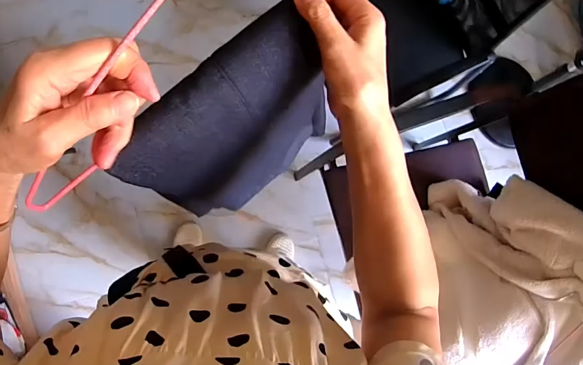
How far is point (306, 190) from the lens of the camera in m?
1.45

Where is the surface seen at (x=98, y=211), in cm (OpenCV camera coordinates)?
(-72.8, 12.1, 141.2)

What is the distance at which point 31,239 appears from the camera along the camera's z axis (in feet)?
4.57

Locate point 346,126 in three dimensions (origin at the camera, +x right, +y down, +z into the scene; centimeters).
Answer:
(4.8, -4.7, 34.5)

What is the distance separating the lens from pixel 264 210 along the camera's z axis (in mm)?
1417

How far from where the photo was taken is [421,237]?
37.0 cm

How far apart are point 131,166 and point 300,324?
20.2 cm

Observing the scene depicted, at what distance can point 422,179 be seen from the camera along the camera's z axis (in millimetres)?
970

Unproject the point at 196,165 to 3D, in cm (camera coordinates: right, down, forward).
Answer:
(-9.5, -1.7, 39.7)

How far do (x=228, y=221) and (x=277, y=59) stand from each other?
1.10 metres

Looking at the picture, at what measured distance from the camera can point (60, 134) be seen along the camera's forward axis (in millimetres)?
203

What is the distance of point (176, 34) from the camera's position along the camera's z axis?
1.50m

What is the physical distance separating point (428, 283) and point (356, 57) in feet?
0.74

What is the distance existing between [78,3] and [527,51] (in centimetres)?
207.7

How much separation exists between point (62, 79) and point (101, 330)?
0.650 feet

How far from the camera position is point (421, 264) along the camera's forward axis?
1.215ft

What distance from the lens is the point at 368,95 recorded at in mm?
316
